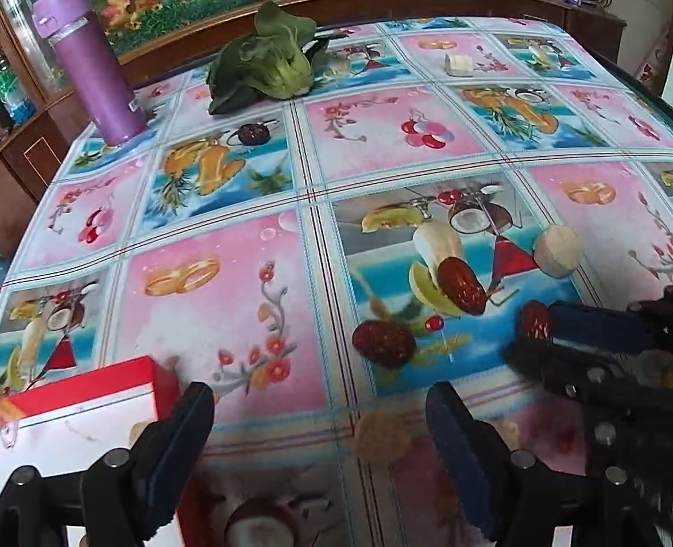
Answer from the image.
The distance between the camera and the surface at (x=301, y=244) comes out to 20.7 centimetres.
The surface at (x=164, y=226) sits 23.8 centimetres from the camera.
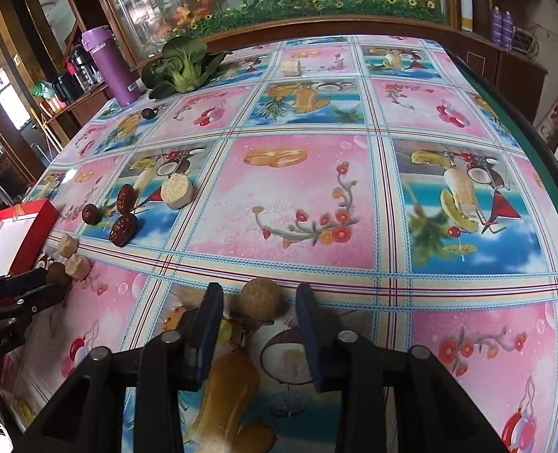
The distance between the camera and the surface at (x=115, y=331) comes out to 13.1 centimetres.
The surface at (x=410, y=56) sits 31.0 centimetres from the camera.
